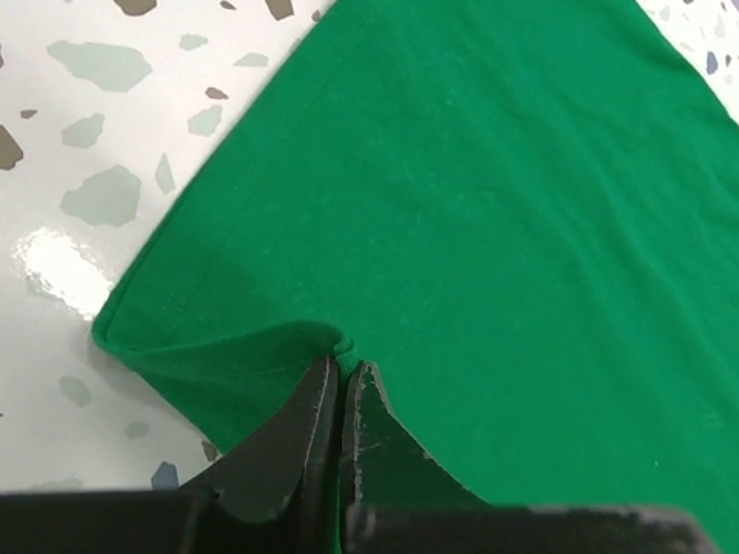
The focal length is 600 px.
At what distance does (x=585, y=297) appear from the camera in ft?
1.018

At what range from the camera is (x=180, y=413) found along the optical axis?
8.29 inches

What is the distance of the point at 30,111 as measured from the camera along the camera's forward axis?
8.19 inches

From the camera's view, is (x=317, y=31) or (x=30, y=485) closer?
(x=30, y=485)

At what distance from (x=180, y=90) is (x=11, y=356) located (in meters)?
0.115

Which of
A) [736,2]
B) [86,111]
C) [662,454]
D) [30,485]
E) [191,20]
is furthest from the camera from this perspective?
[736,2]

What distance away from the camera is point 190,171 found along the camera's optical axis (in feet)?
0.756

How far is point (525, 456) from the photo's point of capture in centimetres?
27.3

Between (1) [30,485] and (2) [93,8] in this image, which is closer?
(1) [30,485]

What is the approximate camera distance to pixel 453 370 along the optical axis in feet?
0.866

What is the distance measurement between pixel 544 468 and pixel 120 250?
20.6 cm

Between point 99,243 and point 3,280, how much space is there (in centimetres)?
3.1

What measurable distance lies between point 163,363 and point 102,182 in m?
0.070

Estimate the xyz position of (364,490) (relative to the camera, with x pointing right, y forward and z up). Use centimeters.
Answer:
(-0.1, 7.4, -2.6)

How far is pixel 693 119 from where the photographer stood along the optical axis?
38.6 cm

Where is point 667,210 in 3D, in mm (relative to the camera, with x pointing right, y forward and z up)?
(180, 358, 40)

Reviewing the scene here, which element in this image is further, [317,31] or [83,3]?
[317,31]

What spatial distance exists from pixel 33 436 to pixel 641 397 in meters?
0.281

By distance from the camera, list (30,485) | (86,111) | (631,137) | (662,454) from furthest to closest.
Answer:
1. (631,137)
2. (662,454)
3. (86,111)
4. (30,485)

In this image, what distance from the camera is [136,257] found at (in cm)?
21.5

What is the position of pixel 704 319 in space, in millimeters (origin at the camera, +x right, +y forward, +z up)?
(201, 356, -25)

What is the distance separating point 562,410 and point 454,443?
0.216 feet

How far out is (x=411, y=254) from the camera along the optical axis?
0.265 m
